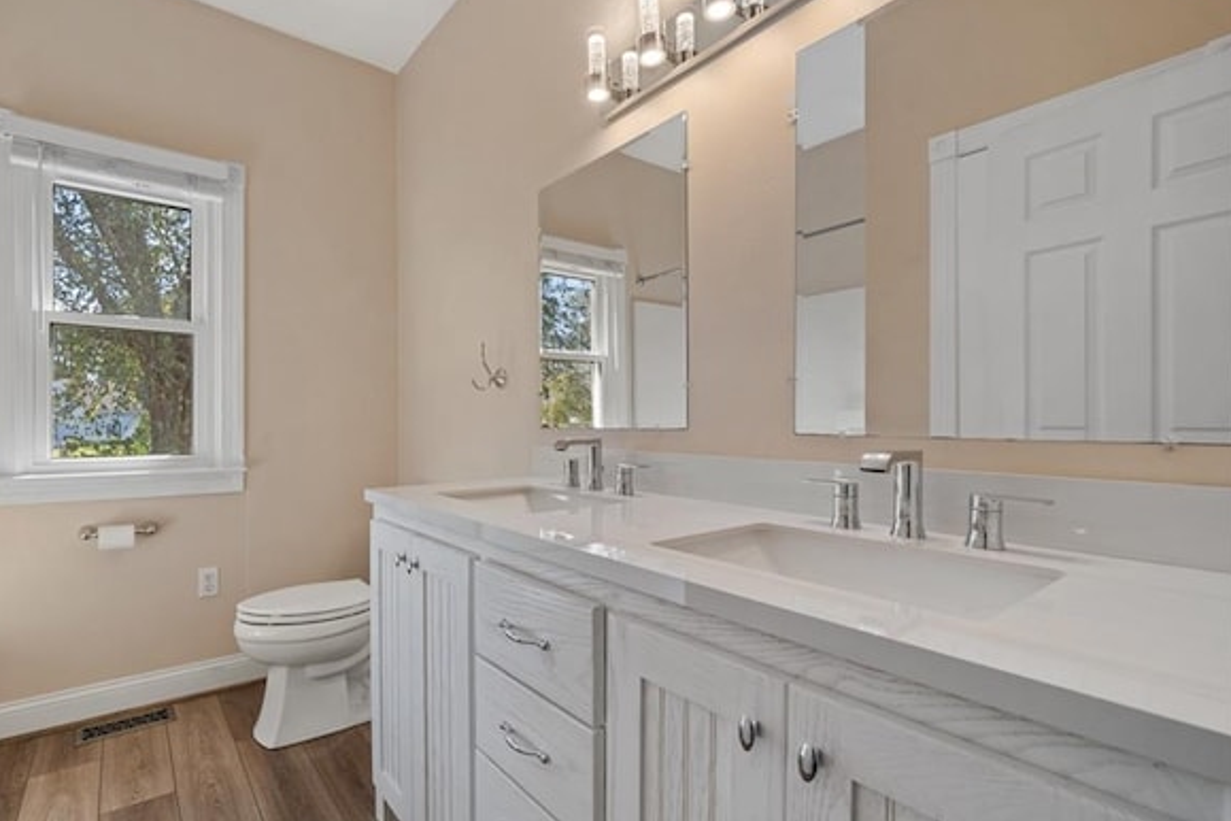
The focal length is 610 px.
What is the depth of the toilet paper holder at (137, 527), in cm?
226.0
